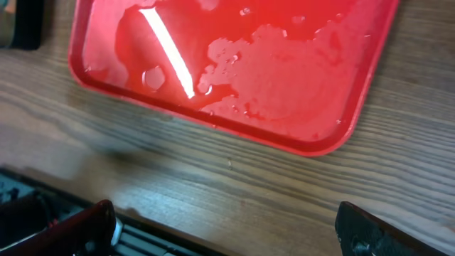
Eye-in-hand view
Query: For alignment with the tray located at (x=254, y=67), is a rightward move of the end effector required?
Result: yes
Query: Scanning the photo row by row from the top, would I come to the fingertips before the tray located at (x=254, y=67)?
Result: no
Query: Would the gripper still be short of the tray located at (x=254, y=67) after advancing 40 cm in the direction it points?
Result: no
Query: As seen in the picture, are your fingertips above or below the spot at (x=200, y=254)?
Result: above
